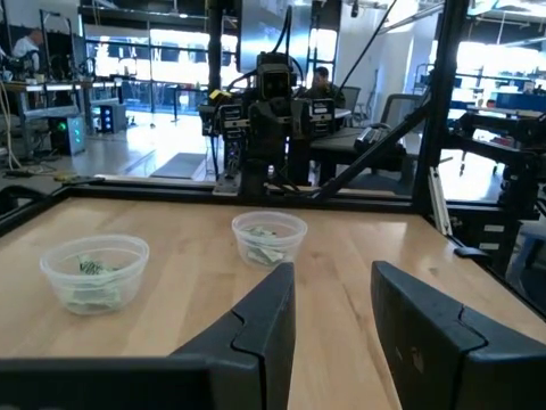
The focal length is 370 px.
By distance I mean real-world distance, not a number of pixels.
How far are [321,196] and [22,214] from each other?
1.762 ft

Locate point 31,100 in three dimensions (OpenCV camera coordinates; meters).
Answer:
(-2.568, -1.110, 4.076)

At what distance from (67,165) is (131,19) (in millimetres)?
2117

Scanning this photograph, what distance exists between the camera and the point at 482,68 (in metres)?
4.47

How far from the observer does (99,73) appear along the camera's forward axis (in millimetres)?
4670

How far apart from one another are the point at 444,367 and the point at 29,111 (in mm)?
4710

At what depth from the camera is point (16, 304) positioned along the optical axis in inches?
16.07

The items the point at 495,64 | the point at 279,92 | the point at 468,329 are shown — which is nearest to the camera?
the point at 468,329

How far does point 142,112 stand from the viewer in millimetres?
4871

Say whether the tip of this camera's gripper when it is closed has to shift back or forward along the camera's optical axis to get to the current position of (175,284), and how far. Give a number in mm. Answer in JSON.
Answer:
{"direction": "forward", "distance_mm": 356}

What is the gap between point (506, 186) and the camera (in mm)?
813

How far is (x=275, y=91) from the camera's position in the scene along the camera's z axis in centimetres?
60.7

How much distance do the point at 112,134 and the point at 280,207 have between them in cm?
487.4

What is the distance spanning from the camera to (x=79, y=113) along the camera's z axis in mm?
4373

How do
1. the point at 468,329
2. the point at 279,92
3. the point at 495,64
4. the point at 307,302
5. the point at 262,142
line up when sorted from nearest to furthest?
the point at 468,329 < the point at 307,302 < the point at 279,92 < the point at 262,142 < the point at 495,64

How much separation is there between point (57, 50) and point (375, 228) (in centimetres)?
483.0

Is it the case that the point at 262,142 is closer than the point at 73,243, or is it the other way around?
the point at 73,243

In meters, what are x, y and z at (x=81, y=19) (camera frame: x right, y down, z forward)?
(-2.270, -2.200, 4.516)

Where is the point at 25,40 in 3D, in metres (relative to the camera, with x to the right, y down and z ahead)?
(-2.556, -1.705, 3.970)

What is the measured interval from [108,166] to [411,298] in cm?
397.8

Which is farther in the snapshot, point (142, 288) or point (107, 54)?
point (107, 54)

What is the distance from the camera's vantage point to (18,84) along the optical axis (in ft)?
12.16

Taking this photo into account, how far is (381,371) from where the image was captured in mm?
325

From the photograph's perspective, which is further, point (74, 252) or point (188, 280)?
point (188, 280)

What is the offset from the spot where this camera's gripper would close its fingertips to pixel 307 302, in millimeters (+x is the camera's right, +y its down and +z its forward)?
(25, 96, 328)

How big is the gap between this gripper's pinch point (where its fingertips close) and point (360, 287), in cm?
39.0

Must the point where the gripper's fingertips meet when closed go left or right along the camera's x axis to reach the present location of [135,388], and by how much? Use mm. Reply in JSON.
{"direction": "left", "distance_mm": 30}
